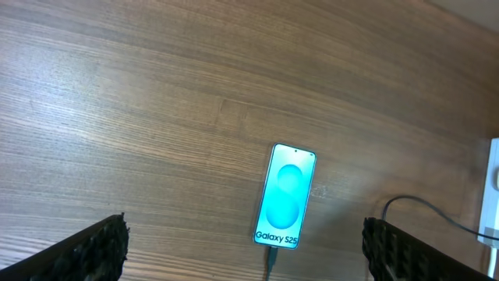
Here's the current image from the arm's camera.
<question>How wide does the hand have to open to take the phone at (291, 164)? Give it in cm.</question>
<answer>The phone at (291, 164): about 7.1 centimetres.</answer>
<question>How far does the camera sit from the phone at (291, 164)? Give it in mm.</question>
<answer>Somewhere near 375 millimetres.</answer>
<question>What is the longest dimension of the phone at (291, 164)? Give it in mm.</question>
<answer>Looks like 146 millimetres.</answer>
